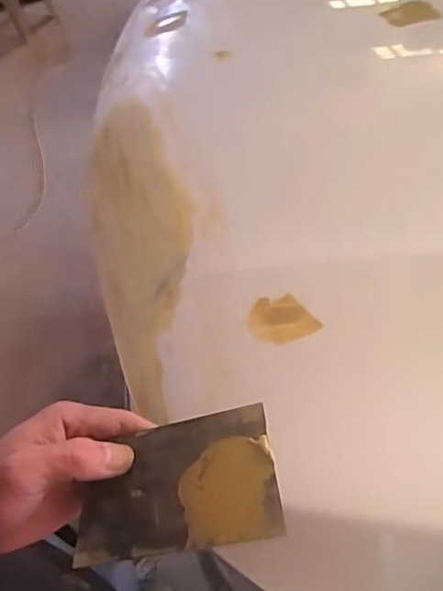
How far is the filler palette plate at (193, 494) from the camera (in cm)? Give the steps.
Edges: (81, 506), (276, 474)
True size: about 12.1 cm
Size in pixels = sqrt((276 - 81)^2 + (506 - 474)^2) = 198 px
Focal length: about 550 px
Depth = focal length * true size / size in pixels = 550 * 12.1 / 198 = 33.6 cm
